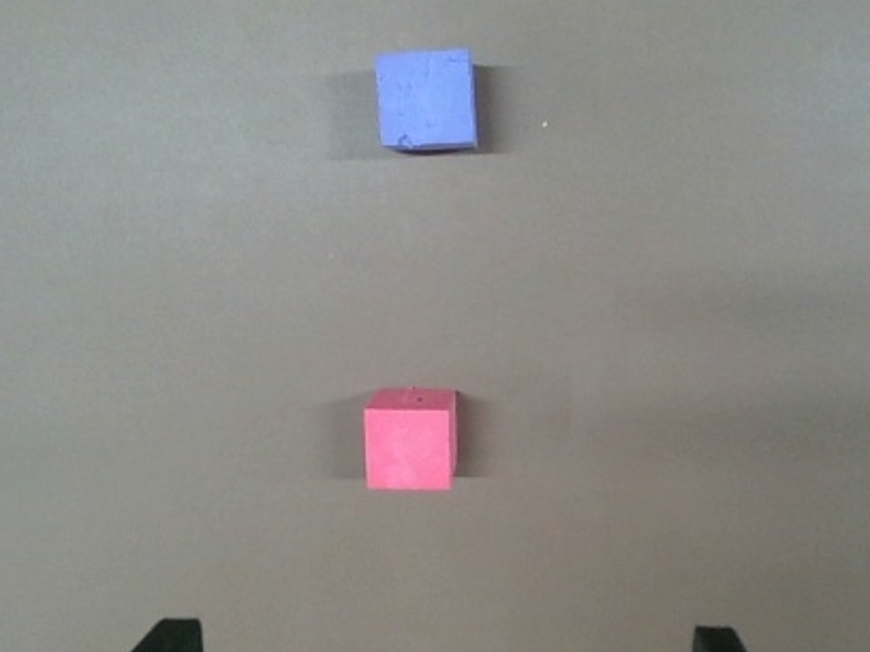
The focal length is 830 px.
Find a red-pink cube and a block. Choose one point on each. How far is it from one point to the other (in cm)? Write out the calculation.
Red-pink cube: at (411, 424), depth ≈ 58.2 cm
Block: at (424, 88), depth ≈ 53.8 cm
Gap across the image ≈ 22.2 cm
Depth gap = 58.2 - 53.8 = 4.4 cm
Distance = √(gap across the image² + depth gap²) = √(22.2² + 4.4²) = 22.6 cm
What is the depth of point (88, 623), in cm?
68.2
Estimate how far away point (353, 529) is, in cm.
66.1
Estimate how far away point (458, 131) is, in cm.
54.3
